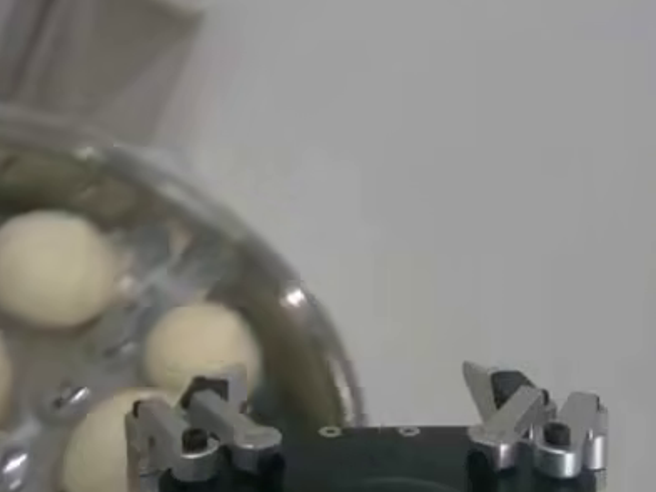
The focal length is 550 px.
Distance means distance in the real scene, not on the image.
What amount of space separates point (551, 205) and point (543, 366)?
0.141 m

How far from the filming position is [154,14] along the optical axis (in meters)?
1.017

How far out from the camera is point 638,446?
414 mm

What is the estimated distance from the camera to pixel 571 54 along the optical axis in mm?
498

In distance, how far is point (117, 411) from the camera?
0.262 meters

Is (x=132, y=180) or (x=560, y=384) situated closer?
(x=132, y=180)

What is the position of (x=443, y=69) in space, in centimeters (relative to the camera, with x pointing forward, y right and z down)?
(58.9, 12.4, -18.9)

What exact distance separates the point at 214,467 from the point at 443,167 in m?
0.474

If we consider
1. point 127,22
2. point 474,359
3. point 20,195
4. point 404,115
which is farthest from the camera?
point 127,22

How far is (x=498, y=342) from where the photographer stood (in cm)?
50.2

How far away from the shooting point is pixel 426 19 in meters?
0.613

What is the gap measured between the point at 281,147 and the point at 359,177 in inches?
5.95

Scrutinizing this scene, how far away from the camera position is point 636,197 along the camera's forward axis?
1.455 ft

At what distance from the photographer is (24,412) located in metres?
0.267

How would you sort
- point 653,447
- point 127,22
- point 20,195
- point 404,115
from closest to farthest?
1. point 20,195
2. point 653,447
3. point 404,115
4. point 127,22

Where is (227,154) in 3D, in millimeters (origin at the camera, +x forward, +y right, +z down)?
(826, -150, -137)

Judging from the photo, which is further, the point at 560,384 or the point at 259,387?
the point at 560,384

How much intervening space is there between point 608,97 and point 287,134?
0.401 meters

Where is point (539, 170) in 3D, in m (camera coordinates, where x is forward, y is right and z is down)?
(0.502, 0.194, -0.069)

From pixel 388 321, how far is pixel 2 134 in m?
0.397

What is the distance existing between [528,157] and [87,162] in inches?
14.82

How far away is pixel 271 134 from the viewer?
763 millimetres
